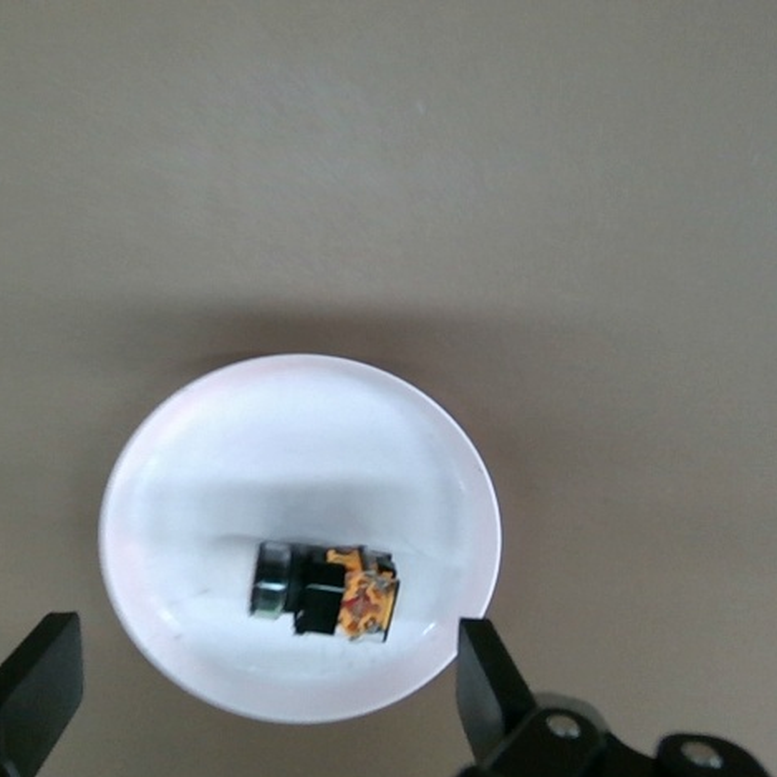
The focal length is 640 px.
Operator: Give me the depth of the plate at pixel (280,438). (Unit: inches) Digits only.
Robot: 12.0
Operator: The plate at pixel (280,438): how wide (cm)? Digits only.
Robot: 18.7
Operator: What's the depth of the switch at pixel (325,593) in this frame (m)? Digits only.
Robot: 0.291
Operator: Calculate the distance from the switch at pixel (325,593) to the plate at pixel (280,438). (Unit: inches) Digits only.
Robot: 2.9
